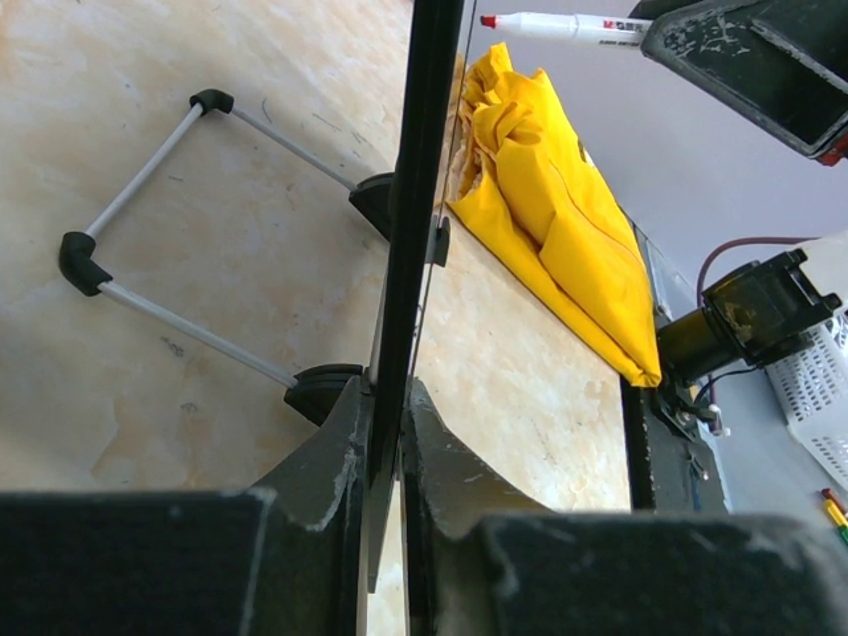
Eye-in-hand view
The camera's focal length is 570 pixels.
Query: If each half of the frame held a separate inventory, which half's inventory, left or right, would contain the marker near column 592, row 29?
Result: right
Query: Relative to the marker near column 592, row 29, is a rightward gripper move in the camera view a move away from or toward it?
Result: toward
